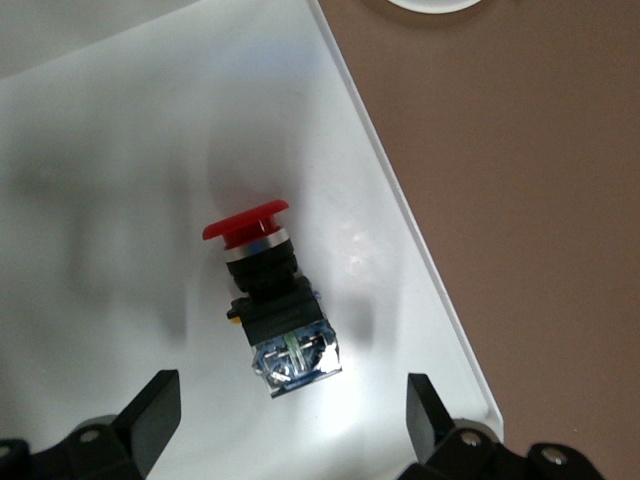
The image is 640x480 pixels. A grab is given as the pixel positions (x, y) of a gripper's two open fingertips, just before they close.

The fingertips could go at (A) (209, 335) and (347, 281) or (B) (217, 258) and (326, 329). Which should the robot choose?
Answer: A

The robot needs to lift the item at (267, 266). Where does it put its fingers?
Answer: [[210, 316], [333, 272]]

